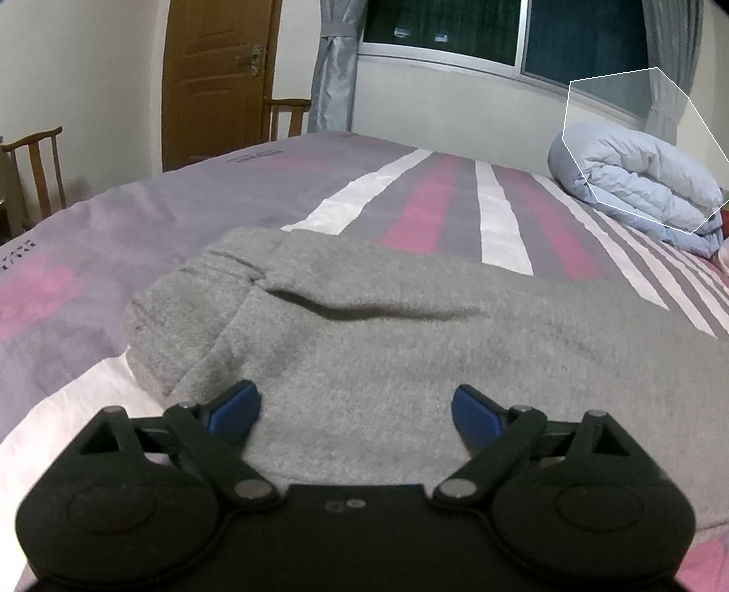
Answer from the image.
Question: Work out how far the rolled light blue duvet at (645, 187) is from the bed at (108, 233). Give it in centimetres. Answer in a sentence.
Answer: Measured in 3D, the distance from the rolled light blue duvet at (645, 187) to the bed at (108, 233) is 109.9 cm.

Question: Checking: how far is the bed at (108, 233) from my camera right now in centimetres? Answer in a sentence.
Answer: Measured from the camera, the bed at (108, 233) is 28.9 cm away.

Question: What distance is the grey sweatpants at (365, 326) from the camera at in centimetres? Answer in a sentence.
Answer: The picture puts the grey sweatpants at (365, 326) at a depth of 18.8 cm.

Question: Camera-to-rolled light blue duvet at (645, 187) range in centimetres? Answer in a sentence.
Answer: The range from the camera to the rolled light blue duvet at (645, 187) is 65.9 cm.

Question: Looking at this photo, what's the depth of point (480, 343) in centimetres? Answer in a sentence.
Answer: The depth of point (480, 343) is 18.4 cm.

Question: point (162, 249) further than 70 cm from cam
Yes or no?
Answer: no

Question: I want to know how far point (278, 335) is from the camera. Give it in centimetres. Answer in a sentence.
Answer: The distance from the camera to point (278, 335) comes out to 16.6 cm.

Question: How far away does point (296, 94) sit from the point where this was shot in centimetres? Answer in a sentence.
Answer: Point (296, 94) has a depth from the camera of 156.7 cm.

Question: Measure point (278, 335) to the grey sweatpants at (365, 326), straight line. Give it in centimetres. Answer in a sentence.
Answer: The Euclidean distance from point (278, 335) to the grey sweatpants at (365, 326) measures 4.8 cm.

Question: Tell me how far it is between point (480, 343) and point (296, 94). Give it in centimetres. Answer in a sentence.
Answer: The 3D distance between point (480, 343) and point (296, 94) comes to 179.9 cm.

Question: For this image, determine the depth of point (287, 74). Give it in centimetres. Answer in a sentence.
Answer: The estimated depth of point (287, 74) from the camera is 152.2 cm.

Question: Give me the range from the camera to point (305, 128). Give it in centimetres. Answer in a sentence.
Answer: The picture puts point (305, 128) at a depth of 163.4 cm.

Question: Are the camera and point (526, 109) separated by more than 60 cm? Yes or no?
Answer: yes

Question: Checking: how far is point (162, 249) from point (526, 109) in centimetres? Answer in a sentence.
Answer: Point (162, 249) and point (526, 109) are 173.2 cm apart.

